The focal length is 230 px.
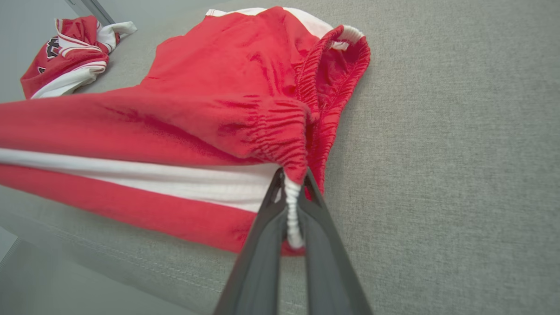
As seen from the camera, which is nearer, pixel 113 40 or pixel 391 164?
pixel 391 164

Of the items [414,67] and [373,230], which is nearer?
[373,230]

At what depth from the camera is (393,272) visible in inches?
5.30

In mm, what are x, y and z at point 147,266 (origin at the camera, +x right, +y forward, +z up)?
(-117, 202, -97)

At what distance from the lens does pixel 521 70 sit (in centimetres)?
15.6

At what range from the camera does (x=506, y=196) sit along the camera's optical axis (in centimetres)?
12.6

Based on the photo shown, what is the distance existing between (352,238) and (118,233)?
0.22 meters

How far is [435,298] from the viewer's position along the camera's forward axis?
12.4 centimetres

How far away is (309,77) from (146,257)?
20.8cm

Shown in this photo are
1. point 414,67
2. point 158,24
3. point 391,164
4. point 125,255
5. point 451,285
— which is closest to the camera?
point 451,285

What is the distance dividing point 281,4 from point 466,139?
0.31m

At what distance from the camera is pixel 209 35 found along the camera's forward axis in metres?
0.31

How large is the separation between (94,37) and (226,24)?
33.9cm

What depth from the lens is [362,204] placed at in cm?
15.2

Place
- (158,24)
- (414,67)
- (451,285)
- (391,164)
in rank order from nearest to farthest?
(451,285) → (391,164) → (414,67) → (158,24)

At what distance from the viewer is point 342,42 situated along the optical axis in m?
0.19

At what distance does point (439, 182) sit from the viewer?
0.464 ft

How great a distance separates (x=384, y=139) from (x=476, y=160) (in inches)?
2.22

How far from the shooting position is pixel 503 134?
14.0 centimetres

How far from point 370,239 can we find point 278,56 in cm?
18.8

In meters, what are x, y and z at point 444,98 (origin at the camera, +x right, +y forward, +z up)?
(0.122, 0.164, 0.043)

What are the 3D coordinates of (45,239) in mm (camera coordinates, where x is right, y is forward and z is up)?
(-282, 267, -99)

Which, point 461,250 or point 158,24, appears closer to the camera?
point 461,250
